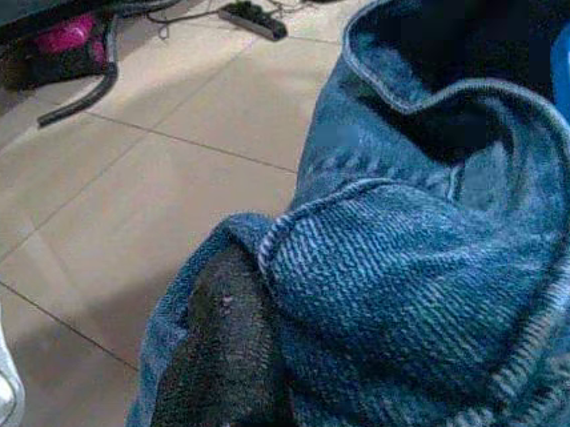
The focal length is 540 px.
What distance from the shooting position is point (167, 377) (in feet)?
0.220

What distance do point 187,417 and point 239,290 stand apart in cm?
1.6

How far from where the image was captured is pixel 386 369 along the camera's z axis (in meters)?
0.061

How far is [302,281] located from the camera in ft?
0.214

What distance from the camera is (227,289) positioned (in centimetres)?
6.8

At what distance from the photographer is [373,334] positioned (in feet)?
0.200

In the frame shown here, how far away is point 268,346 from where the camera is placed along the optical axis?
0.203 ft

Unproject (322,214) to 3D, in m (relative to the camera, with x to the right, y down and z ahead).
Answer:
(0.005, 0.000, 0.071)

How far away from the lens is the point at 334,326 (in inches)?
2.49

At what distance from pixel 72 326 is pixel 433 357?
1.068m

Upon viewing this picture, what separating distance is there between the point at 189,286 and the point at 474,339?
47mm

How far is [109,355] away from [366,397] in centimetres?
97.0

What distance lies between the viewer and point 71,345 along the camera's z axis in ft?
3.174

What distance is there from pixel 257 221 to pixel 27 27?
219mm

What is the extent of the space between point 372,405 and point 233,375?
0.016 metres

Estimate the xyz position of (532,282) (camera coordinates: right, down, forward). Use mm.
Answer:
(29, 8, 67)

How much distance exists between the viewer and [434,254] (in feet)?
0.224

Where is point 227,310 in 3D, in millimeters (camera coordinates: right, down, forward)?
(-7, 12, 65)
